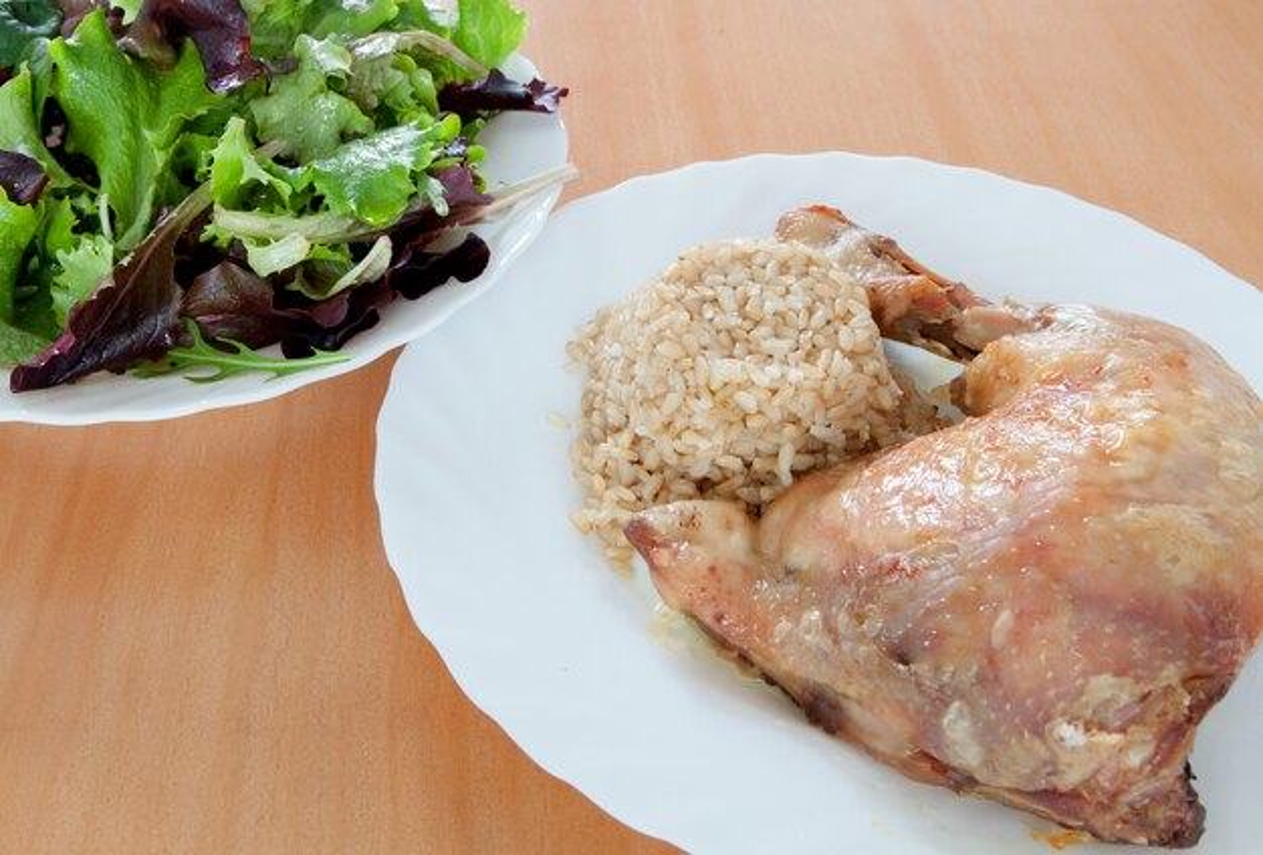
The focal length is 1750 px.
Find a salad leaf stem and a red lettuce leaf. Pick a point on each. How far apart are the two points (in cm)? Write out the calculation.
Salad leaf stem: at (231, 359), depth ~ 44.5 cm
Red lettuce leaf: at (120, 311), depth ~ 44.2 cm
Gap in the image plane ~ 3.0 cm
Depth gap = 44.5 - 44.2 = 0.3 cm
Total distance = sqrt(gap in the image plane**2 + depth gap**2) = sqrt(3.0**2 + 0.3**2) = 3.0 cm
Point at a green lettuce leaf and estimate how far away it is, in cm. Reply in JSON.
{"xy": [126, 117], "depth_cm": 47.3}
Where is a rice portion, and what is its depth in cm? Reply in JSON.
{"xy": [729, 386], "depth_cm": 45.0}
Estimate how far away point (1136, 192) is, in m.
0.553
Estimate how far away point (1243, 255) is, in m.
0.528
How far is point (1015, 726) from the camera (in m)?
0.362
